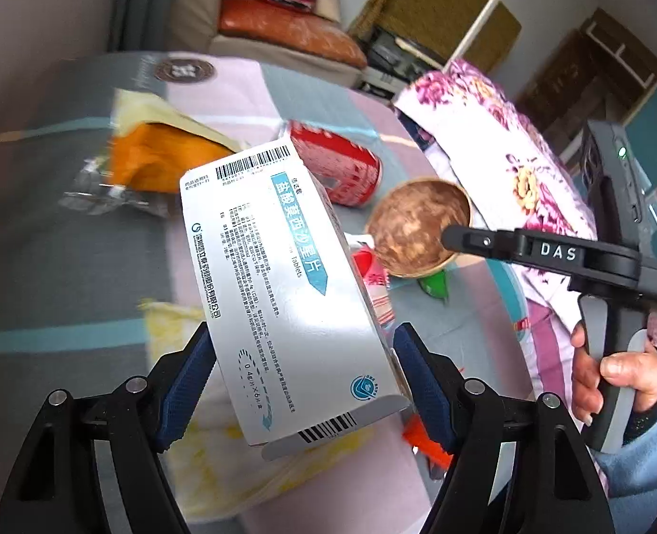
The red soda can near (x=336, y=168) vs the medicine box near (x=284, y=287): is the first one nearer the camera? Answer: No.
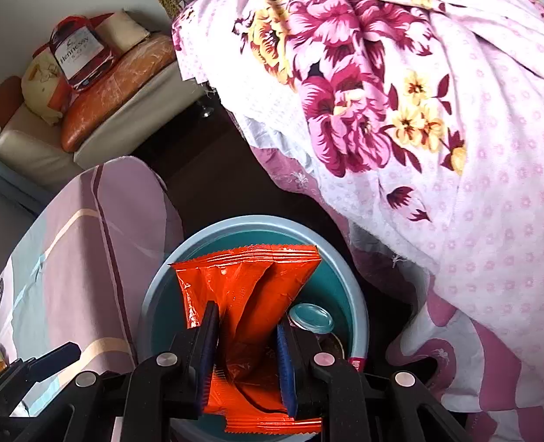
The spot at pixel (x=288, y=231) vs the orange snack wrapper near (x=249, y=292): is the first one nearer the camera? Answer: No.
